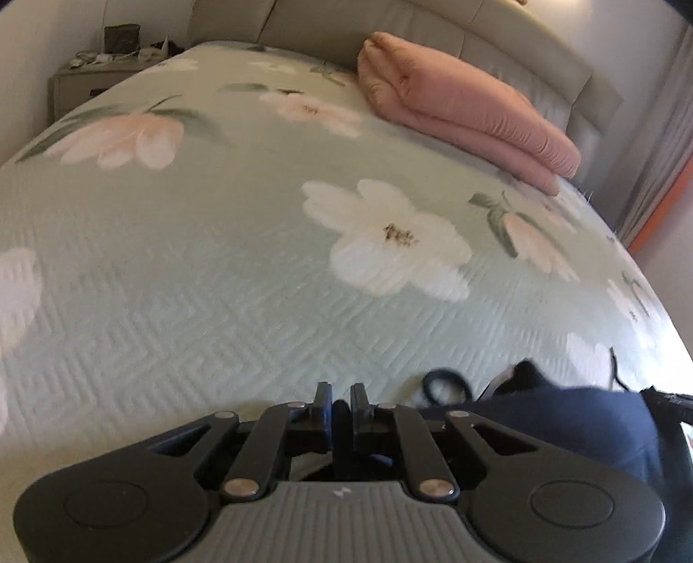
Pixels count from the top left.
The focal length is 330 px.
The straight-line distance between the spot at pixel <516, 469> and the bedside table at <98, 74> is 1350 mm.
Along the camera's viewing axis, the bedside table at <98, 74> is 737 mm out.
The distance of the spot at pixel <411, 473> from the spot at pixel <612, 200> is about 2282 mm.
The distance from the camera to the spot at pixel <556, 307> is 369 mm.
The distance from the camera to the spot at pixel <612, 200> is 1546 mm.
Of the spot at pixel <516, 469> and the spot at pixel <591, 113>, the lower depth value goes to the spot at pixel <516, 469>.
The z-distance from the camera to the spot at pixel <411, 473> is 61 mm.
